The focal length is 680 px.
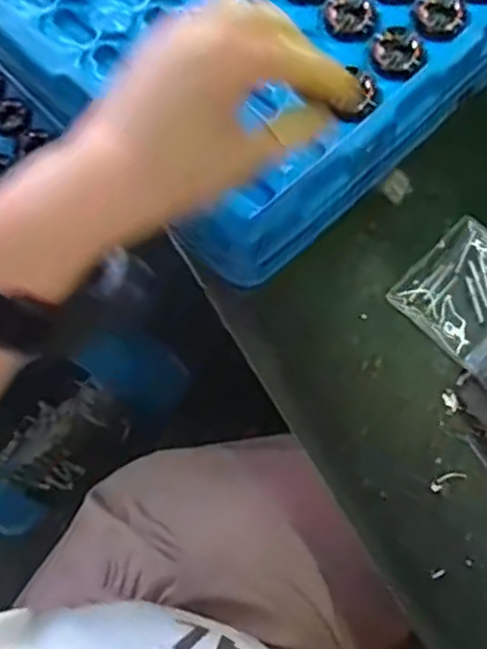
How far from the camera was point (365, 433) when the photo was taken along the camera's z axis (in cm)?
37.7

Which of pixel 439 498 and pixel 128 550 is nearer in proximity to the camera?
pixel 439 498

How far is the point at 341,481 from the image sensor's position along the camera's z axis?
14.84 inches

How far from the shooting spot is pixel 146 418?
1089 millimetres

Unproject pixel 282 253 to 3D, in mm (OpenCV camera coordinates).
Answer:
(24, -40, 379)

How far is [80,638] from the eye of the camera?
0.932 ft

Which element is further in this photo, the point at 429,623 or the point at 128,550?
the point at 128,550

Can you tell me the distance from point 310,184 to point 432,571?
21.7 centimetres

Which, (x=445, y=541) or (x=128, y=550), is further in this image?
(x=128, y=550)

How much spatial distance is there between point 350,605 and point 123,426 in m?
0.618

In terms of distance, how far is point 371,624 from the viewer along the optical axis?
0.524 metres

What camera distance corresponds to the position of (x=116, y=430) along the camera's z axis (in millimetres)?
1069

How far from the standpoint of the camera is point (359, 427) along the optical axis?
38.0cm

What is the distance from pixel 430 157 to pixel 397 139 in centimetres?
5.9

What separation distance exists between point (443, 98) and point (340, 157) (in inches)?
3.46

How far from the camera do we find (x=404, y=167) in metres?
0.431

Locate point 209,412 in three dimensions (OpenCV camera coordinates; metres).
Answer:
(-0.050, 0.144, 1.130)

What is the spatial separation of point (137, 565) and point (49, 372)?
0.520 metres

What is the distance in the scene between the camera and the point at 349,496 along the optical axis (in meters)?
0.375

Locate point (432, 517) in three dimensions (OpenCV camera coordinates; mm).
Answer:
(106, 107, 368)
